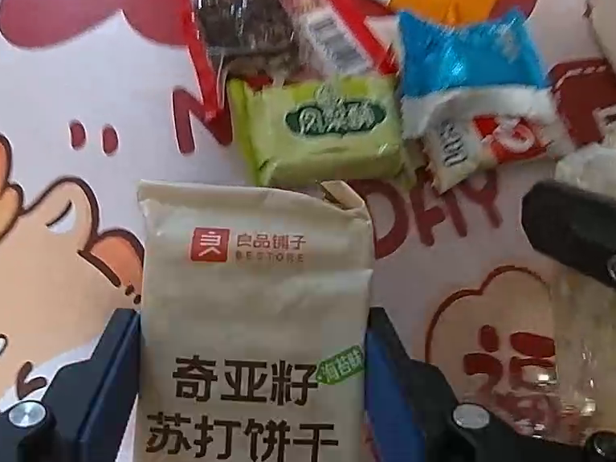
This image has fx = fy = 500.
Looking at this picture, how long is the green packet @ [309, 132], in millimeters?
62 millimeters end to end.
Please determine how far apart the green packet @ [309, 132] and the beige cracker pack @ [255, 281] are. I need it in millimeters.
~79 millimeters
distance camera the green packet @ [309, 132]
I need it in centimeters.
The green packet @ [309, 132] sits about 17.7 centimeters away.
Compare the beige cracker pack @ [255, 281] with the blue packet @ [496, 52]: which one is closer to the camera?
The beige cracker pack is nearer the lens.
